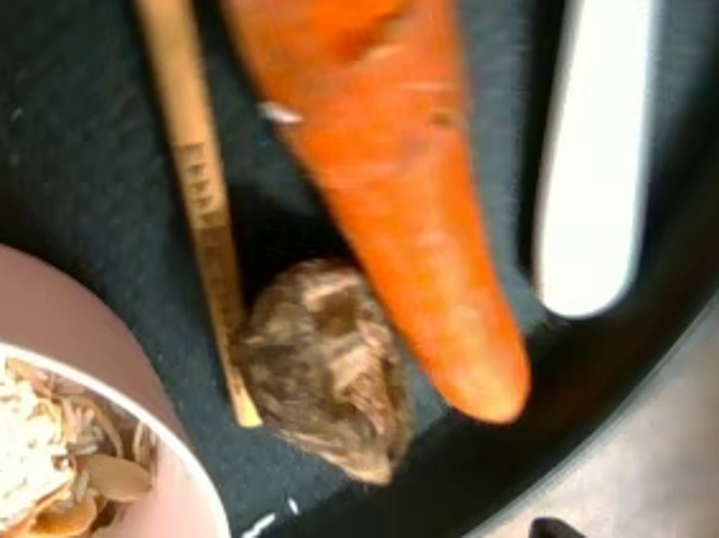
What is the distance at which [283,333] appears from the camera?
156 mm

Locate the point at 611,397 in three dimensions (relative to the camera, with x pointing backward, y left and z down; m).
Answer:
(-0.200, -0.058, 0.030)

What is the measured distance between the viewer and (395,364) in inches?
7.09

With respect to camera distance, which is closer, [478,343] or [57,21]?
[57,21]

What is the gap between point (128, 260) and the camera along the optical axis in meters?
0.16

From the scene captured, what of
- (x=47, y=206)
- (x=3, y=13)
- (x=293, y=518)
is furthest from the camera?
(x=293, y=518)

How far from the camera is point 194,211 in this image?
0.511 ft

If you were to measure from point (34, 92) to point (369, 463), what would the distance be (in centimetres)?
9.7

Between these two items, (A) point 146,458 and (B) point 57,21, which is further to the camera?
(A) point 146,458

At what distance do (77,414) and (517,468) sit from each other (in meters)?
0.11

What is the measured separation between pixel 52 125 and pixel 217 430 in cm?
8.5

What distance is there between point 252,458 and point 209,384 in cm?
2.7

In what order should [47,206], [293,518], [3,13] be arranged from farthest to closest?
[293,518] → [47,206] → [3,13]

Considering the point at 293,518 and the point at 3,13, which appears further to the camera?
the point at 293,518

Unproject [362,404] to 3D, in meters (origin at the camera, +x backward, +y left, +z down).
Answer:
(-0.167, 0.000, 0.027)

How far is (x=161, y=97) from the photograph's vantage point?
0.15 meters

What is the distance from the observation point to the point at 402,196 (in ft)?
0.46

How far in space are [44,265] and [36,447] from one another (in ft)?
0.13

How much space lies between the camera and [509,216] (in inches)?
7.14

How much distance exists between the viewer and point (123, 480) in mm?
175

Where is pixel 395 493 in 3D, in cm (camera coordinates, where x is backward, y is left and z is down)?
(-21.9, -0.9, 5.9)

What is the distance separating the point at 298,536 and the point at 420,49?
14.4 cm

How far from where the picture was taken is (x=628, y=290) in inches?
7.69
